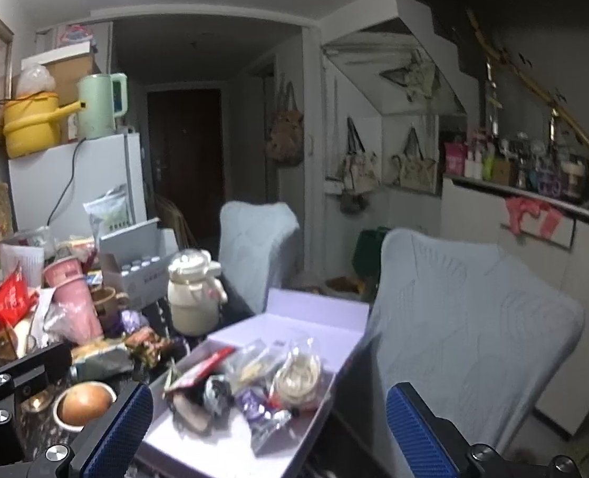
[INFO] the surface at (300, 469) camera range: 13 inches
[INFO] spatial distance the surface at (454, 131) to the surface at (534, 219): 59 inches
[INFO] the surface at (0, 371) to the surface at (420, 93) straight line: 112 inches
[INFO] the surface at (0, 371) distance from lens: 3 inches
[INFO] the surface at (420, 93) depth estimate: 93 inches
